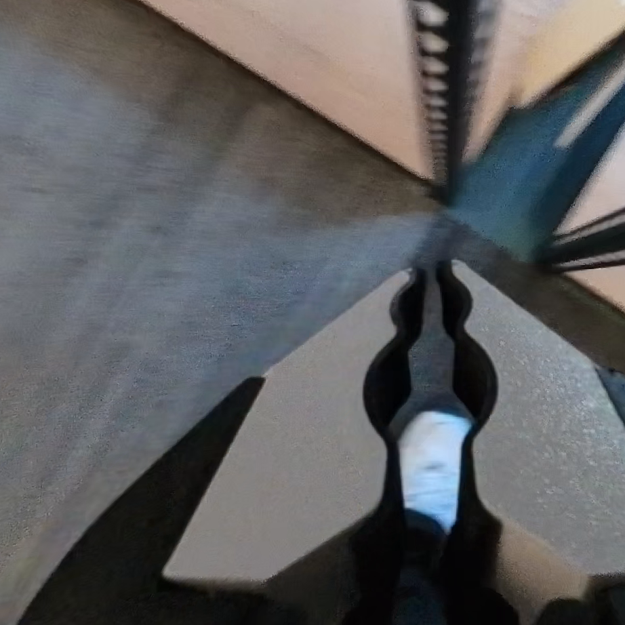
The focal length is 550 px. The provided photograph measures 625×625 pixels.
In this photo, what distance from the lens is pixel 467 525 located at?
0.229 feet

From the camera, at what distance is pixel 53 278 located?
0.94 meters

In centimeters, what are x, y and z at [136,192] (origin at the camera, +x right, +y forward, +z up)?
(-24.4, 89.9, 17.9)

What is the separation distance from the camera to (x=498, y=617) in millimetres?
397

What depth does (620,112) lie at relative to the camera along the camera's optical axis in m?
0.71

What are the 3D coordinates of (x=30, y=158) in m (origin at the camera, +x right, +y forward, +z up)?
(-0.399, 0.936, 0.228)

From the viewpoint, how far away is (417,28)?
271 mm

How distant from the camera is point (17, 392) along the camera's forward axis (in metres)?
0.96

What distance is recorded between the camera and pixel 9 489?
0.97 metres

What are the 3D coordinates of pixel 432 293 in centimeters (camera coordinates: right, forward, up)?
(18.1, 77.2, 2.6)

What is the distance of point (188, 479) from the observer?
8.2cm

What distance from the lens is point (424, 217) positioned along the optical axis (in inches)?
31.28
